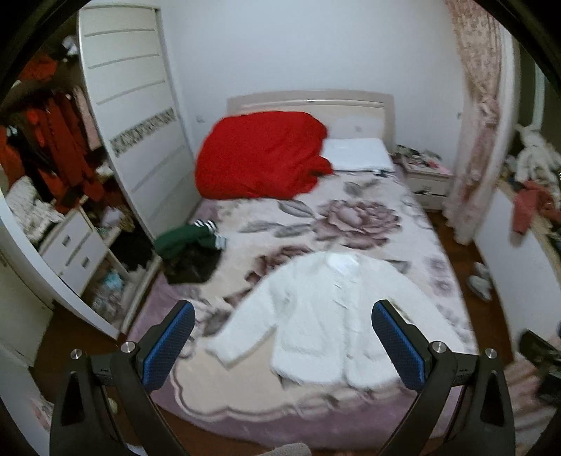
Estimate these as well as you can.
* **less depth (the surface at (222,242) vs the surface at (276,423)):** The surface at (276,423)
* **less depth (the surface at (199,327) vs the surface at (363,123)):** The surface at (199,327)
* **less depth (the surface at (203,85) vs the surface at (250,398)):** The surface at (250,398)
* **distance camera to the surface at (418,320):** 24.8 inches
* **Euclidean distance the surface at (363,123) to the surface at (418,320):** 58.3 inches
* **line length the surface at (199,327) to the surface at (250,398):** 13.1 inches
